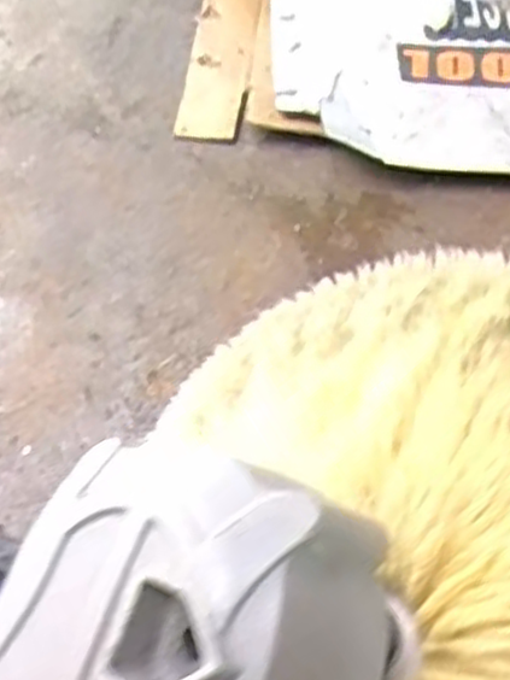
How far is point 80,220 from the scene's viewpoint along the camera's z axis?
107.1 centimetres

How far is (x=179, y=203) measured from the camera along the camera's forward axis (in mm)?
1068

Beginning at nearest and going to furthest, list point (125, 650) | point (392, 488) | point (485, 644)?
point (125, 650), point (485, 644), point (392, 488)

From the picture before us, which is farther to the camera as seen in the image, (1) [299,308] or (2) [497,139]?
(2) [497,139]

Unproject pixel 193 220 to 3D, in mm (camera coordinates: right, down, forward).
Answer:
(-73, -141, 1062)

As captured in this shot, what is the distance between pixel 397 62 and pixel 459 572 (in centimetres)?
108.0

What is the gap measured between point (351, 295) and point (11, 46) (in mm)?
1143

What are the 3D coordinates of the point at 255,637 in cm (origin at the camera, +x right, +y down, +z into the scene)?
(0.0, 5.1, 14.7)

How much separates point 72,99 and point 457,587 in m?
1.086

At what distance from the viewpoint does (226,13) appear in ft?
4.186

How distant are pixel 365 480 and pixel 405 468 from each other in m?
0.012

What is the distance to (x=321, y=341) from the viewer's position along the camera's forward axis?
27.6 centimetres

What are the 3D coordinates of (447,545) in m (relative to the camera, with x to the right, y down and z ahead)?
(0.049, 0.053, 0.221)

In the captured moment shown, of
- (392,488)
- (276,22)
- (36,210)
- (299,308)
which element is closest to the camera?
(392,488)

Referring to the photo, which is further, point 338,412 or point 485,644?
point 338,412

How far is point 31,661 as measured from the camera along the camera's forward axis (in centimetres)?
16.7

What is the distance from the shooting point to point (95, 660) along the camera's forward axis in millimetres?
157

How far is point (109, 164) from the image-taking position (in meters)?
1.128

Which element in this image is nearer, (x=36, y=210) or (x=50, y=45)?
(x=36, y=210)

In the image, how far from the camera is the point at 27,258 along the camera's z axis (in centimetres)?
102.3

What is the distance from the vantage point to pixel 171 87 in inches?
47.17

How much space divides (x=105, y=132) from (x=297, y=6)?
13.22 inches

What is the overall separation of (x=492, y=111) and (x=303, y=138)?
0.250m
